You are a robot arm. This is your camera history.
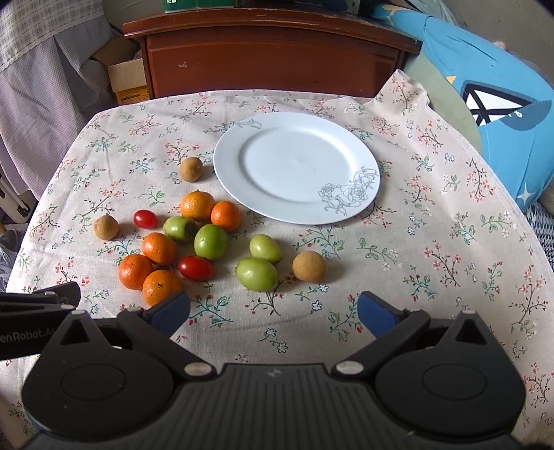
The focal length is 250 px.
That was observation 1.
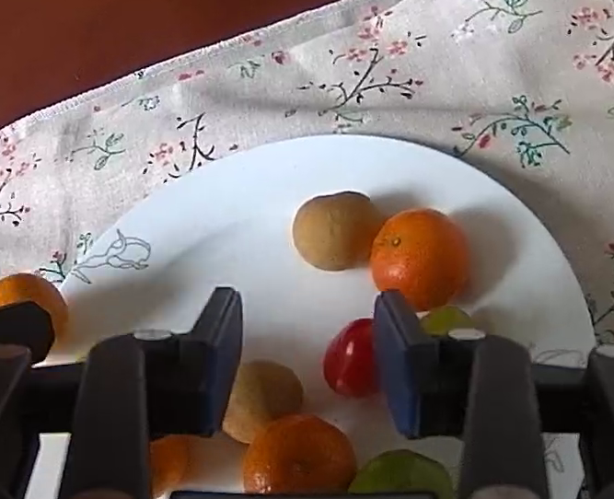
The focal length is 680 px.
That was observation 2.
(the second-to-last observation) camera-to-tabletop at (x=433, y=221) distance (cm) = 27
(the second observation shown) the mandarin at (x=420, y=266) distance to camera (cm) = 21
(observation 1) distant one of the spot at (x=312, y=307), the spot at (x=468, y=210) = spot at (x=468, y=210)
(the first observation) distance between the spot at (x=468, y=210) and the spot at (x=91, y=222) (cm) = 46
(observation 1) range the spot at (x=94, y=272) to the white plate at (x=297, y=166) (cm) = 26
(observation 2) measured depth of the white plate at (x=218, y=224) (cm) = 27
